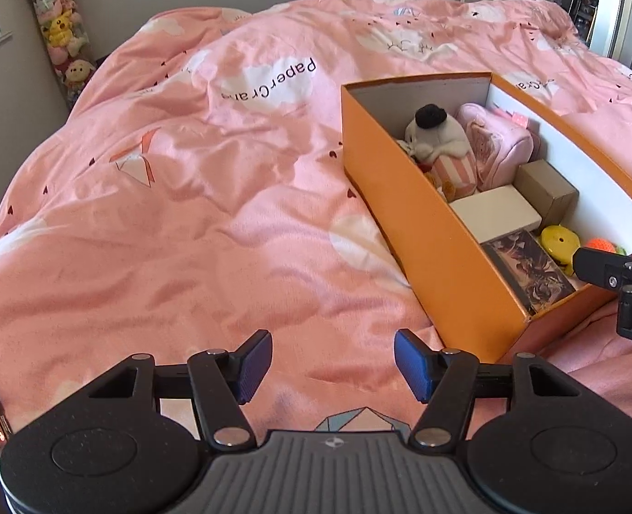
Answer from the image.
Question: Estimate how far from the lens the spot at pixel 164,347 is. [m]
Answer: 0.223 m.

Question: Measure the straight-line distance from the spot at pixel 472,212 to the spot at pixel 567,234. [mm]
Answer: Looks like 118 mm.

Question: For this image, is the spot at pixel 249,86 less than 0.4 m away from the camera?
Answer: nope

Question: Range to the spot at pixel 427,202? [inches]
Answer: Approximately 8.8 in.

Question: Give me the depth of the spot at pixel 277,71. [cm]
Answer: Looks like 51.7 cm.

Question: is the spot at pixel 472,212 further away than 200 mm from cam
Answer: yep

